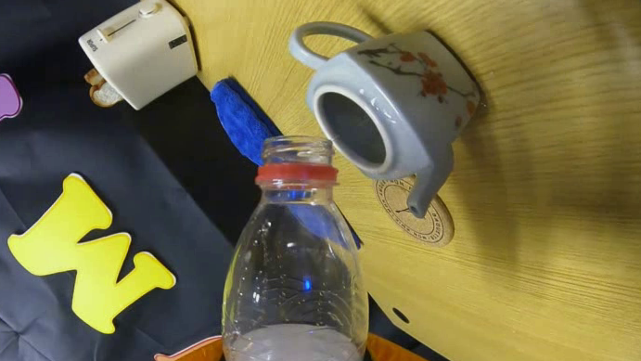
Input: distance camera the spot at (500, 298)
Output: It's about 0.222 m away.
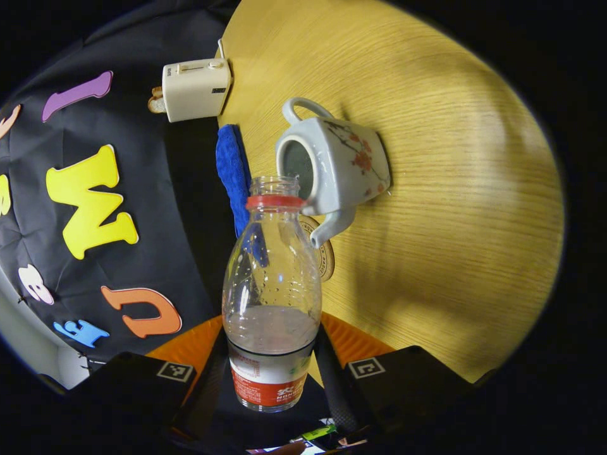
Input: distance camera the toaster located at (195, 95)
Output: It's about 0.279 m away.
